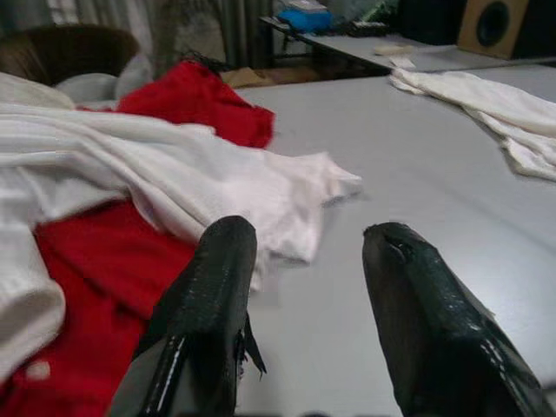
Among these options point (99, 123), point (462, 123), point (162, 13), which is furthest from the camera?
point (162, 13)

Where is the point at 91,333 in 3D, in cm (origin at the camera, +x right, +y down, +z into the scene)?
(-10.3, 6.6, 19.1)

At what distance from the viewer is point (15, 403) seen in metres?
0.172

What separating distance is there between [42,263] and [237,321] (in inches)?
7.27

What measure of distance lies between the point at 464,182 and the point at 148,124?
348 millimetres

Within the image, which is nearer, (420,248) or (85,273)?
(420,248)

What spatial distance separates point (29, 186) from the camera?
211 millimetres

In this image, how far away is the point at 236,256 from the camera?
78 mm

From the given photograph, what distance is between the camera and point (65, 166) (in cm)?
21.8

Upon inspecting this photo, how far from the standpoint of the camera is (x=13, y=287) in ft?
0.585

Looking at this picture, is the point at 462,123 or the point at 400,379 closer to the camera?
the point at 400,379

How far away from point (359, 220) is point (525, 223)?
0.163m

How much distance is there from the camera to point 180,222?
234 mm

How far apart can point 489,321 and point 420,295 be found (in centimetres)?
1.2

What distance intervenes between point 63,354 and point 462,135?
552mm

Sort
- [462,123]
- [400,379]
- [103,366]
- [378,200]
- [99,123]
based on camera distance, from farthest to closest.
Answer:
[462,123]
[378,200]
[99,123]
[103,366]
[400,379]

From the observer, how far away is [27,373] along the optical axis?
17.6 centimetres

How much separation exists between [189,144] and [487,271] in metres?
0.271

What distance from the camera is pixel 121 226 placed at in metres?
0.240

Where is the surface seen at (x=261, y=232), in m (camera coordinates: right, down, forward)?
(-0.016, 0.018, 0.288)

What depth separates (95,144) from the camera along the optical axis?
0.240 m

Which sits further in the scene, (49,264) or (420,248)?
(49,264)

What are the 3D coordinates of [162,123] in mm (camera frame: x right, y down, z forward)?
(-99, -73, 295)
